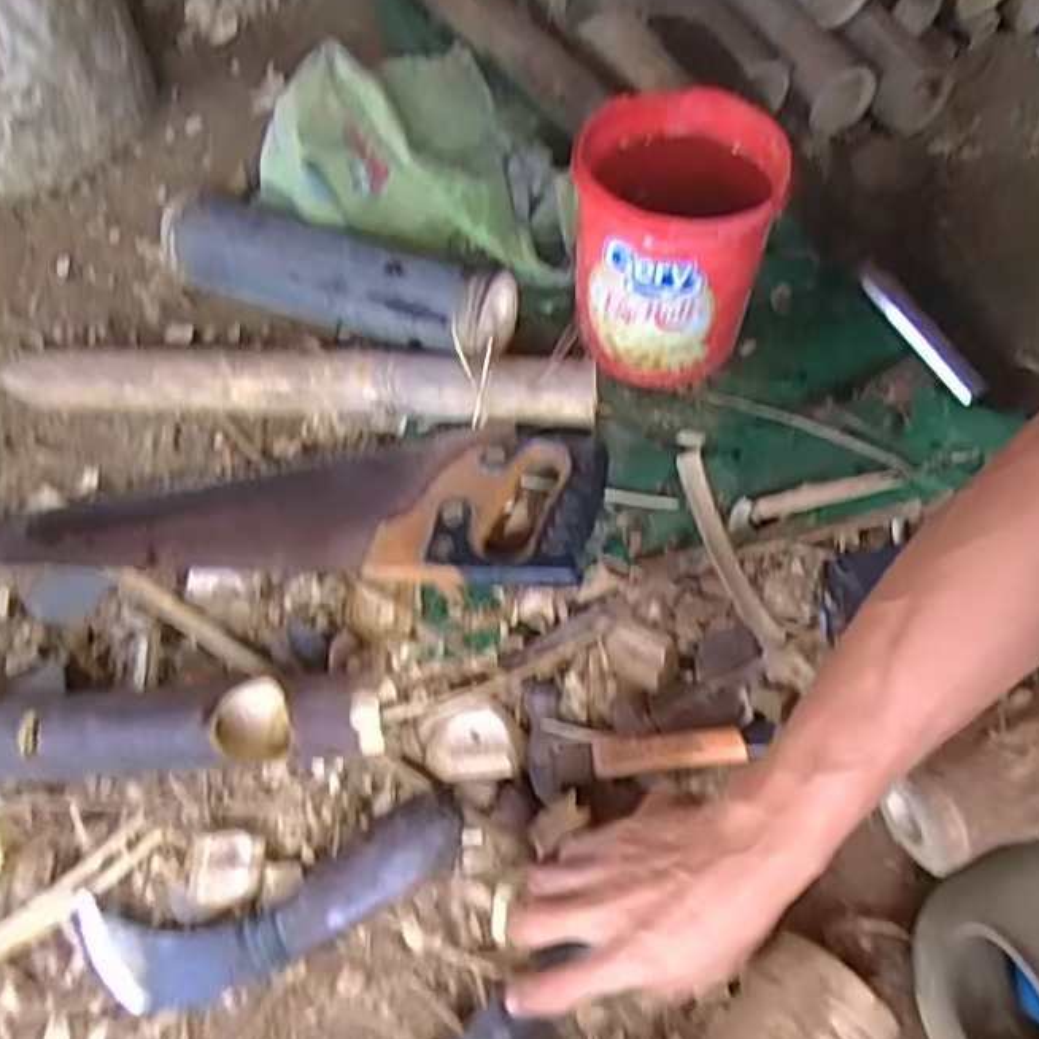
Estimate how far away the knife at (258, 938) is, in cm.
50.0
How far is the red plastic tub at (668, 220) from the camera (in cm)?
65.1
